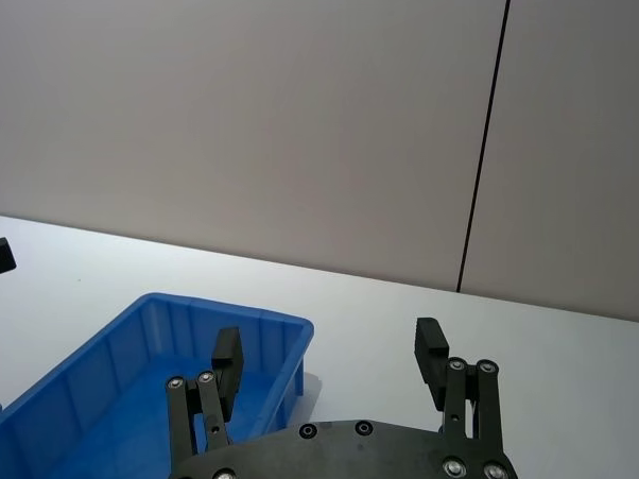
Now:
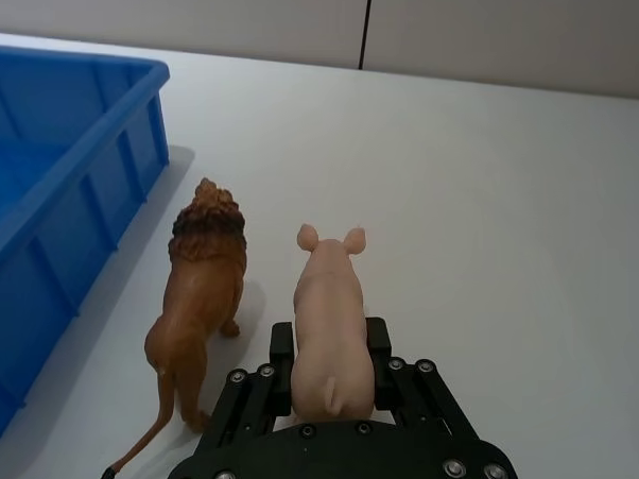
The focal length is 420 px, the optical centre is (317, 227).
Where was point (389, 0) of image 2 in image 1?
[483, 241]
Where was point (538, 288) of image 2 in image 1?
out of view
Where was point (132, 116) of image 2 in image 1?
[290, 377]
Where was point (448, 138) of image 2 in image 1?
[544, 378]
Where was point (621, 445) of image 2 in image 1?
out of view
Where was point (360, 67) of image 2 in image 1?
[458, 289]
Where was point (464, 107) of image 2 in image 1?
[558, 341]
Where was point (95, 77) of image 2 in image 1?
[259, 329]
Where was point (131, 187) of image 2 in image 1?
[279, 425]
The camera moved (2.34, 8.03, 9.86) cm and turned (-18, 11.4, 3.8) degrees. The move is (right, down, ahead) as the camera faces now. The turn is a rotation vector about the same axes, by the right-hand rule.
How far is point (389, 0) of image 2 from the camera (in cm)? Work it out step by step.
Match in image 1: (483, 241)
Lens distortion: small
With the camera's turn undone = (483, 241) rotated by (18, -11.4, -3.8) degrees = (393, 100)
Shift in y = 100 - 0 = 100 px
Pixels from centre = 100 - 227 = -127 px
Depth = (focal length * move down - pixels from centre * move ahead) / shift = (420 * 8.03 - (-127) * 9.86) / 100 = (3372.6 - (-1252.22)) / 100 = 4624.82 / 100 = 46.2 cm
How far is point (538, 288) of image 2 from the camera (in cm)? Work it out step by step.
Match in image 1: out of view, so can't triangulate
Estimated depth: about 25.6 cm
